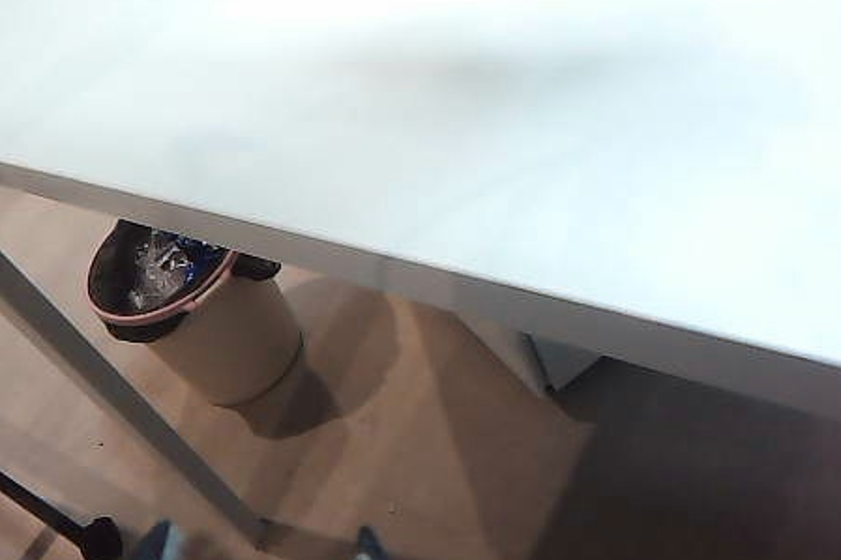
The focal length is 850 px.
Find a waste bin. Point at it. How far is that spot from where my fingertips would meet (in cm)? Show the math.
Where the fingertips would meet: pixel (258, 525), depth ~ 9.6 cm
Waste bin: pixel (225, 328), depth ~ 118.3 cm
Forward = object depth - fingertip depth = 118.3 - 9.6 = 108.7 cm
Right of the fingertips ~ -14.8 cm
Down from the fingertips ~ 15.0 cm
Straight-line distance = sqrt(forward**2 + right**2 + down**2) = sqrt(108.7**2 + (-14.8)**2 + 15.0**2) = 110.7 cm
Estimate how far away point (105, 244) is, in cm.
126.2
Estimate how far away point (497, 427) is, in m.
1.093
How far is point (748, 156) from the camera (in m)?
0.252
